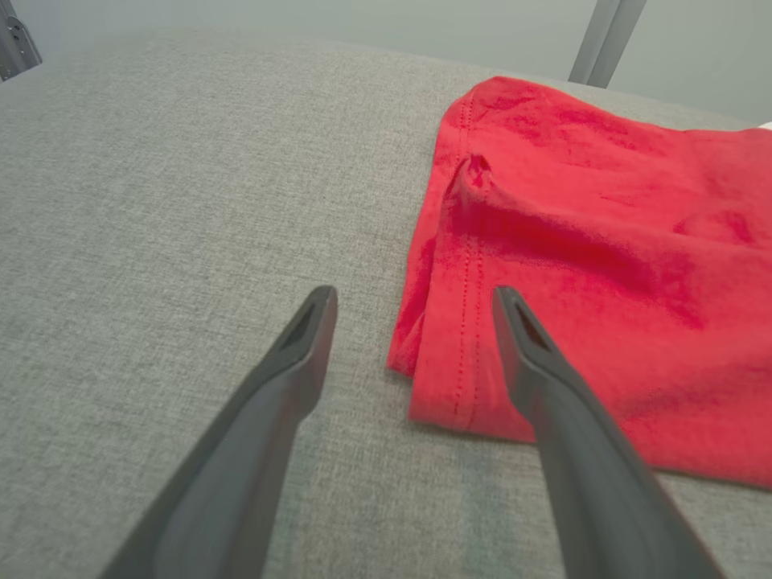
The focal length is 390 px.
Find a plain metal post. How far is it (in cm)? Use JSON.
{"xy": [605, 41], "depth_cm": 59.1}
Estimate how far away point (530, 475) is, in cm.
11.3
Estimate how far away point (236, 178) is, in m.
0.18
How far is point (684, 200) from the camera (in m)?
0.20
